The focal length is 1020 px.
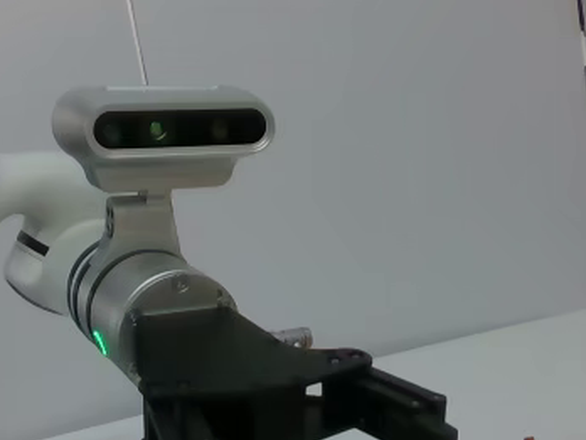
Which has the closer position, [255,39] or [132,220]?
[132,220]

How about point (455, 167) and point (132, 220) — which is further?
point (455, 167)

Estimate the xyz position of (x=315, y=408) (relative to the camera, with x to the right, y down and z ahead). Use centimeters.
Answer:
(0.9, 7.1, 37.8)

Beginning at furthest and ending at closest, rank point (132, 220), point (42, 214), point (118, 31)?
point (118, 31) → point (42, 214) → point (132, 220)

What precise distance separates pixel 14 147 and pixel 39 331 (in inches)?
5.99

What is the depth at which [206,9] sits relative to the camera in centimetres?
84.0

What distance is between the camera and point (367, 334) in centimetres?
91.8

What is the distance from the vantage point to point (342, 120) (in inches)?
34.79

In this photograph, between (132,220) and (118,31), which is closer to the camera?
(132,220)

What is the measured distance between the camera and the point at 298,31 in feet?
2.83

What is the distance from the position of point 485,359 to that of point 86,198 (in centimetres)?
43.8

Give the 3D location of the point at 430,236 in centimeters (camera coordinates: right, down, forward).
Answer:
(12.3, 1.5, 92.0)

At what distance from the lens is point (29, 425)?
0.84 metres

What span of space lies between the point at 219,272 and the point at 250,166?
0.311ft

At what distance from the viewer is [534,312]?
95.4cm

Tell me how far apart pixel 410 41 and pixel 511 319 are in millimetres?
272

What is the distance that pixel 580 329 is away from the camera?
0.91 m

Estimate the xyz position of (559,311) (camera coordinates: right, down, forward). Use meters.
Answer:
(0.250, 0.086, 0.960)

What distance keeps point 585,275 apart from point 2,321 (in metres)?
0.53

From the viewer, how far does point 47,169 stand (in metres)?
0.54

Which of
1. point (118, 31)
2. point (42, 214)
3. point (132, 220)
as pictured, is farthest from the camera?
point (118, 31)

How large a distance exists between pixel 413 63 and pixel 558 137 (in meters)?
0.15

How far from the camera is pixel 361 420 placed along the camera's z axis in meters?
0.39
